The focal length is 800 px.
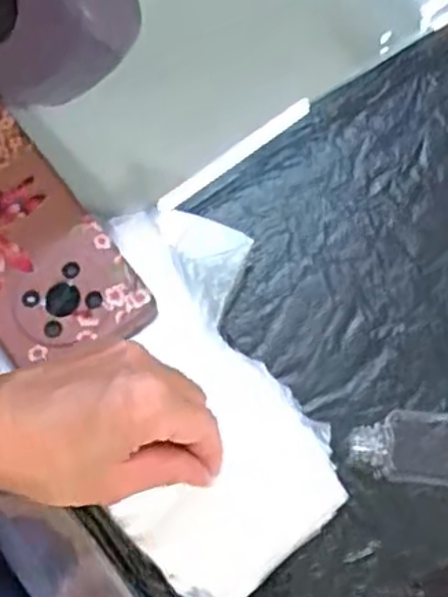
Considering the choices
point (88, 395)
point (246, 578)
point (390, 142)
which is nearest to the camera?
point (88, 395)

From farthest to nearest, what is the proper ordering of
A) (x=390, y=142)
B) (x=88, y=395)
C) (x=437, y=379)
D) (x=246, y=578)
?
(x=390, y=142), (x=437, y=379), (x=246, y=578), (x=88, y=395)

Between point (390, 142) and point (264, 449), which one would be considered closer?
point (264, 449)

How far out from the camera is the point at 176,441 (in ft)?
1.109

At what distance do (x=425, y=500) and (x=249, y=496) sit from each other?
8.9 cm

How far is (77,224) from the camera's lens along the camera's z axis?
422 mm

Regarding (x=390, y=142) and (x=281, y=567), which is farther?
(x=390, y=142)

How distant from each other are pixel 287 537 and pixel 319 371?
0.090 m

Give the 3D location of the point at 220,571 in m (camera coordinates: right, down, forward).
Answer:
(-0.002, 0.135, 0.379)

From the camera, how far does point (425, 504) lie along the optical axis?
39.3 centimetres

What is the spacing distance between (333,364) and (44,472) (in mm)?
171

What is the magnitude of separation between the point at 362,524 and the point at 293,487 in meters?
0.041

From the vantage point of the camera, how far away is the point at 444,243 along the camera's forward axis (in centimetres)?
44.0

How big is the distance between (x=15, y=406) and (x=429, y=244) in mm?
241

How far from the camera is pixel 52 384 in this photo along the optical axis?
0.326 metres

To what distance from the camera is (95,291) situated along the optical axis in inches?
15.83

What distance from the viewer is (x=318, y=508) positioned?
39.1 cm

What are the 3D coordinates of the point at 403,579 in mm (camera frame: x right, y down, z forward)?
(91, 143, 390)

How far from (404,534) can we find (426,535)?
1.1cm

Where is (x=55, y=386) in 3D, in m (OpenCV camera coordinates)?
(-0.069, 0.037, 0.327)

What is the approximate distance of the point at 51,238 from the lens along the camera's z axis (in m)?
0.419

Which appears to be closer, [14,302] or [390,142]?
[14,302]

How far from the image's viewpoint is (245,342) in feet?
1.413
